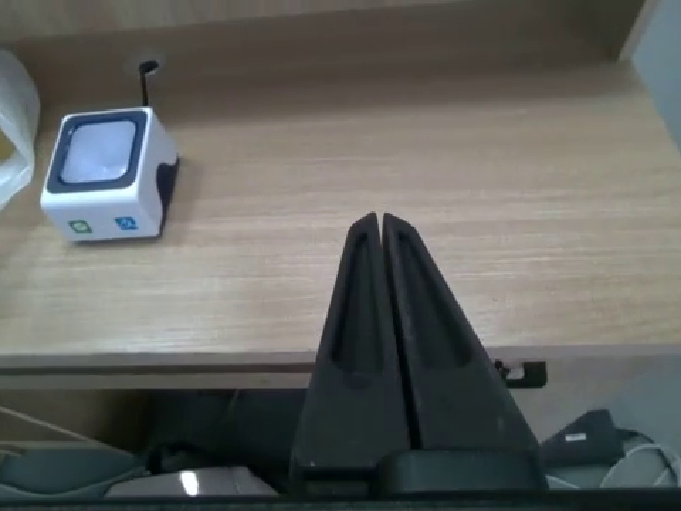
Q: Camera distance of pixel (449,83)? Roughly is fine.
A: Roughly 54 centimetres
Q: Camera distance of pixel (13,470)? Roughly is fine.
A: Roughly 104 centimetres
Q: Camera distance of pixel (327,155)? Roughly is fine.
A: Roughly 48 centimetres
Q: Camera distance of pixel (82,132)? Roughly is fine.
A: Roughly 44 centimetres
